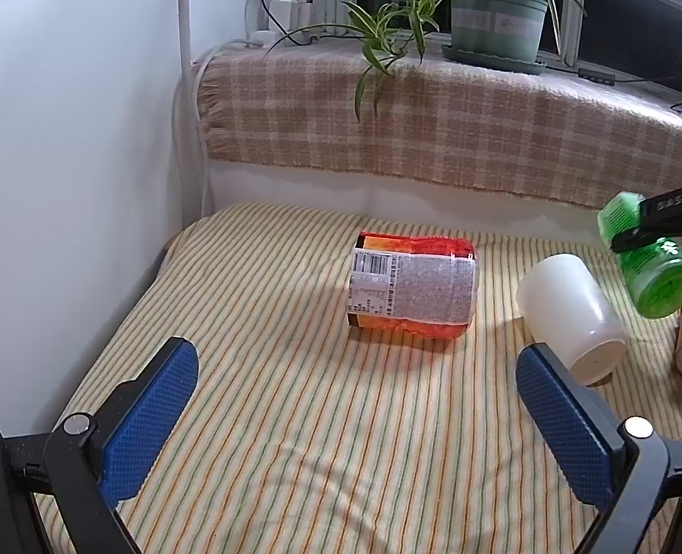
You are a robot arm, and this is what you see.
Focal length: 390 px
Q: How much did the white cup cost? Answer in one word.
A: Unknown
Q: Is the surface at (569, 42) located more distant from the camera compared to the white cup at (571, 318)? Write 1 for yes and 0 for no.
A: 1
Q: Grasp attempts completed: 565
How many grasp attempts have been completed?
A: 565 grasp attempts
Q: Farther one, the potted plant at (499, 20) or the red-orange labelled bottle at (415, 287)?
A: the potted plant
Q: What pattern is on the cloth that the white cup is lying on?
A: Thin coloured stripes
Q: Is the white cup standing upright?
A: No, the white cup is lying on its side.
